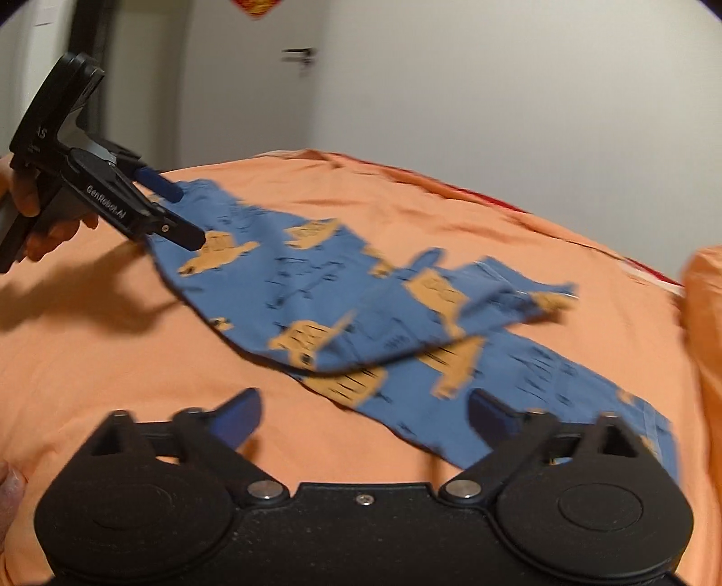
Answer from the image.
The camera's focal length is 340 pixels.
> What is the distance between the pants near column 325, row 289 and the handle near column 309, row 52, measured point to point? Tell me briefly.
Roughly 183.7 centimeters in a straight line.
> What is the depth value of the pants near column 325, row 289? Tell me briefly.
Its depth is about 29.6 centimeters.
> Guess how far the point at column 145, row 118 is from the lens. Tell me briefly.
About 217.2 centimeters from the camera.
